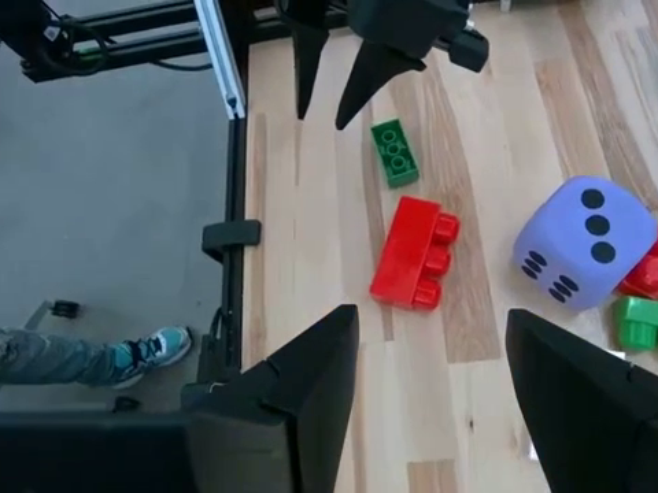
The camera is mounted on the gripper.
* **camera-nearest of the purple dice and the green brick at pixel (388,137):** purple dice
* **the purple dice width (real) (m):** 0.101
